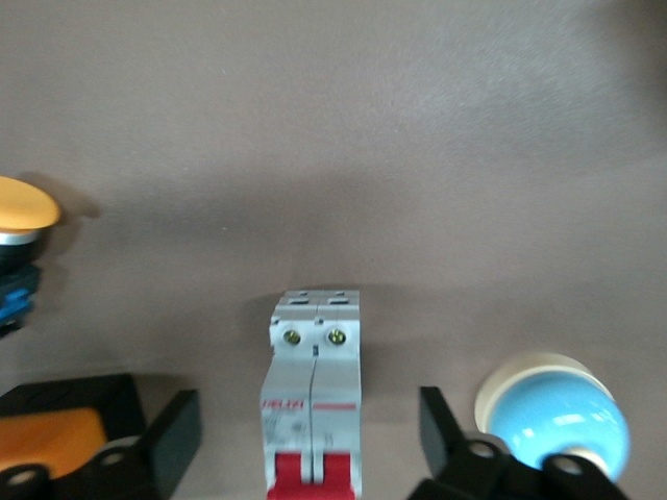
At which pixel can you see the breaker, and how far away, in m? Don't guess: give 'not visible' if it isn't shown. (313, 402), 0.14 meters
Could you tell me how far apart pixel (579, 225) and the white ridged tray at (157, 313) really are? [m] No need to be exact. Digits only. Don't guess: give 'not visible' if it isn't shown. not visible
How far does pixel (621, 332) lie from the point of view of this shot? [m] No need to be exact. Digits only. 0.20
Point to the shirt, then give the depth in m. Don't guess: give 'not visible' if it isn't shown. not visible
